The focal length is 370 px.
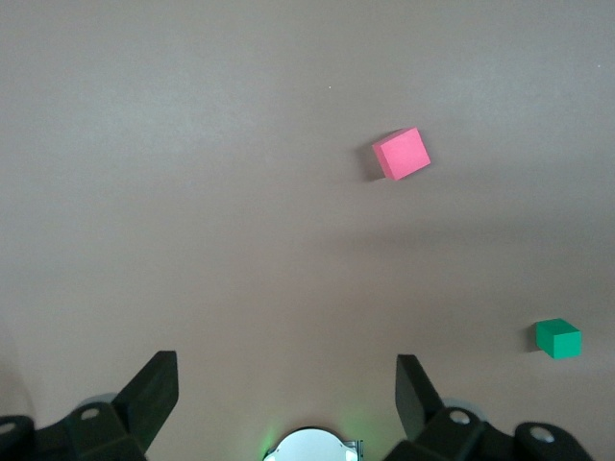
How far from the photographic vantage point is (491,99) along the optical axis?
1.964 feet

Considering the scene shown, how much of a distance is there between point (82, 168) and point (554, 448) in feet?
2.262

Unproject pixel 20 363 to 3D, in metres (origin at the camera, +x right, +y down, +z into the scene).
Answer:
(-0.538, 0.239, 0.685)

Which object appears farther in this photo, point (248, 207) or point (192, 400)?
point (192, 400)

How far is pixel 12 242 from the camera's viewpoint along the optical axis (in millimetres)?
629

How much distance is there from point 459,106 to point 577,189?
0.856 feet

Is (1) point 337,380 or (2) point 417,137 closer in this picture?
(2) point 417,137

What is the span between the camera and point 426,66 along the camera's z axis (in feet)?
1.911

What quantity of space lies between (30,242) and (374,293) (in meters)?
0.603

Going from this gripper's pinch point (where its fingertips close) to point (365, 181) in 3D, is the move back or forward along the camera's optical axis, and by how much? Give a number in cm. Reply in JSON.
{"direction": "forward", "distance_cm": 46.0}

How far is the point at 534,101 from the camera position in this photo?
1.976 ft

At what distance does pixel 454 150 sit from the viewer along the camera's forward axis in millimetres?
617

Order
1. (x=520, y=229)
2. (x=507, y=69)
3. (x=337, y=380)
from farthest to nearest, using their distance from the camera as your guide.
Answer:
(x=337, y=380) → (x=520, y=229) → (x=507, y=69)

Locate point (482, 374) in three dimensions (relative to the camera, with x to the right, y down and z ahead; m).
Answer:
(0.339, 0.274, 0.727)

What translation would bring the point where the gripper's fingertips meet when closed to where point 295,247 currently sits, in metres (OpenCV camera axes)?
(-0.016, -0.040, 0.485)

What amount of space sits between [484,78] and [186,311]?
64.0 centimetres

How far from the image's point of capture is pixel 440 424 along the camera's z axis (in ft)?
0.335

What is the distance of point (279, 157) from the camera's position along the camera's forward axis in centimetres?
61.0

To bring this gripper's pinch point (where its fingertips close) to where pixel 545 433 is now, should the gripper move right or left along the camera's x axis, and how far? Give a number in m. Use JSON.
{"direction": "right", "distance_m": 0.070}

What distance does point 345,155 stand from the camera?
612 millimetres

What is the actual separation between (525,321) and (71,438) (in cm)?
77.5

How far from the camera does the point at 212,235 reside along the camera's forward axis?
0.639 metres

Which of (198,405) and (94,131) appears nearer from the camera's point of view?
(94,131)

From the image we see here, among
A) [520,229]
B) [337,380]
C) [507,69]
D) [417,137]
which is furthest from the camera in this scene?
[337,380]

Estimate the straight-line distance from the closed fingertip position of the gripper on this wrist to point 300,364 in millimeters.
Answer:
573

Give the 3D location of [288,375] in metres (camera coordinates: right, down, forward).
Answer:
(-0.042, 0.269, 0.712)

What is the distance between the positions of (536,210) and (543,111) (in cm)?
16.6
